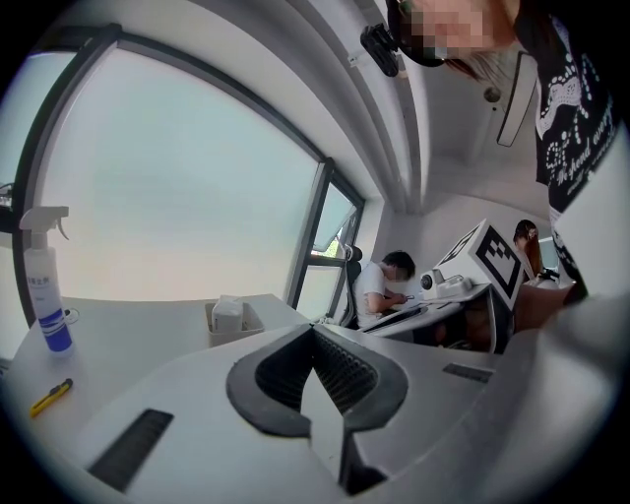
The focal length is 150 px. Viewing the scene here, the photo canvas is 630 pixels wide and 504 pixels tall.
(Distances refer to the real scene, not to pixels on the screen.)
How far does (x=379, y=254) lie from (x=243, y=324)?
6.711ft

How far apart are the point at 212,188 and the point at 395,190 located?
199.6cm

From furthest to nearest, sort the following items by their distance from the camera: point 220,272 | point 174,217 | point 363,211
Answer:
point 363,211 > point 220,272 > point 174,217

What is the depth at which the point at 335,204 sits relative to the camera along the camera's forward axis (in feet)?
5.235

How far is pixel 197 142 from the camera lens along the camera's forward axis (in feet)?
1.653

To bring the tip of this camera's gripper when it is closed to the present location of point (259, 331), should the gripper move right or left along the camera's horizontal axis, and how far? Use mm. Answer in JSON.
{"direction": "left", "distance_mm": 121}

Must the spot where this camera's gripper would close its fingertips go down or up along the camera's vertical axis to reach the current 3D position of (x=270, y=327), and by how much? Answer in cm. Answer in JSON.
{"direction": "down", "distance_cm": 17.2}

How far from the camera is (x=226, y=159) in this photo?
0.645 metres

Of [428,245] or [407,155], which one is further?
[428,245]

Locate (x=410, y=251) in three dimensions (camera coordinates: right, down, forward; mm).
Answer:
(1665, -9, 2208)

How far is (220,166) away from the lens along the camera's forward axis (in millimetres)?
631

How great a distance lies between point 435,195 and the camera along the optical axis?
2.010 metres

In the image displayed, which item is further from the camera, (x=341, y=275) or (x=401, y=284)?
(x=401, y=284)

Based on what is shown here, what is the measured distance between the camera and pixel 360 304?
3.651 ft

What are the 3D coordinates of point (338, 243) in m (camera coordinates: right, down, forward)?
(0.353, -0.111, 1.924)

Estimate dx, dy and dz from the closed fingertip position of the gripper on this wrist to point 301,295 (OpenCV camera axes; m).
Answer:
(-0.102, 0.383, 1.329)

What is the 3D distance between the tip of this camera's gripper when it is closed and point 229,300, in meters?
0.277

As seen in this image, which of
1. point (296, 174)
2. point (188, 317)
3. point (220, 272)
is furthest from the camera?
point (296, 174)

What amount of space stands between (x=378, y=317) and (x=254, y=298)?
3.098ft

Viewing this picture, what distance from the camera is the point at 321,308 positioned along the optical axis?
70.94 inches

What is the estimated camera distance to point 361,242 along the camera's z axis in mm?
1779

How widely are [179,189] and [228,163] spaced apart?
0.284 metres

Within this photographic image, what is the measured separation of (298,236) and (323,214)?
1.619ft

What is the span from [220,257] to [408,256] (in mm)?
1352

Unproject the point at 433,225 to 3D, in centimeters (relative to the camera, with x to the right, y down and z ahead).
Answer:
(201.2, -43.1, 201.9)

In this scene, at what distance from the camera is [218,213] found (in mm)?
694

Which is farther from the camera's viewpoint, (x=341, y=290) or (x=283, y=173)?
(x=341, y=290)
